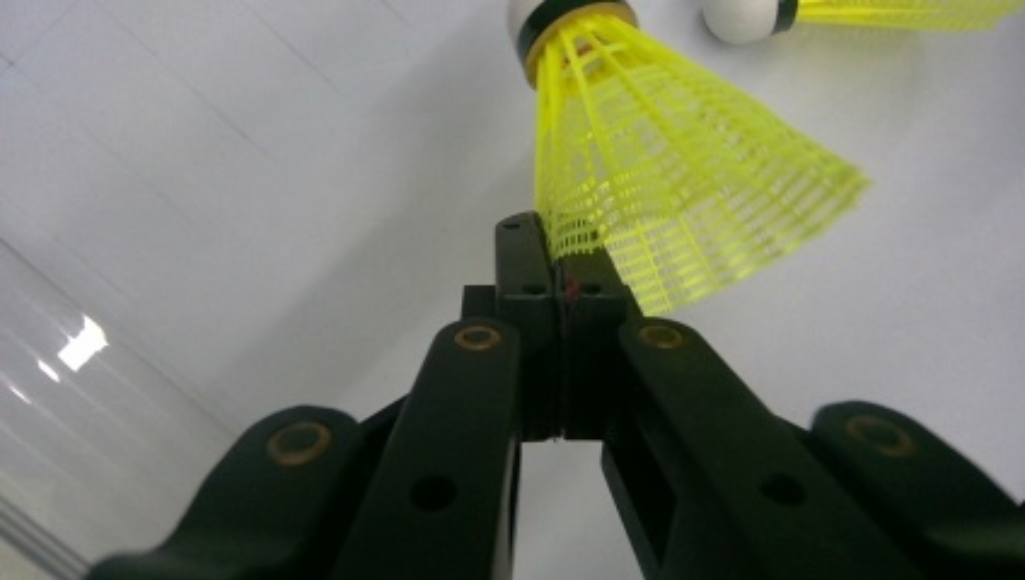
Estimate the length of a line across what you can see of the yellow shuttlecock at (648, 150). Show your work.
Physical size ~ 4.2 cm
Opposite edges: (576, 252), (706, 71)
Size in the image = sqrt((706 - 576)**2 + (252 - 71)**2) = 223 px
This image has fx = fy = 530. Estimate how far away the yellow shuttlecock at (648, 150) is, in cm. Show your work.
Depth = focal length * physical size / size in the image = 530 * 4.2 / 223 = 10.0 cm
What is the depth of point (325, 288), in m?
0.163
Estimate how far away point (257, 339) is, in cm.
16.0
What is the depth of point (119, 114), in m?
0.156
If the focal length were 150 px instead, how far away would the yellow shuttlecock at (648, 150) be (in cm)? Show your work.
Depth = focal length * physical size / size in the image = 150 * 4.2 / 223 = 2.8 cm
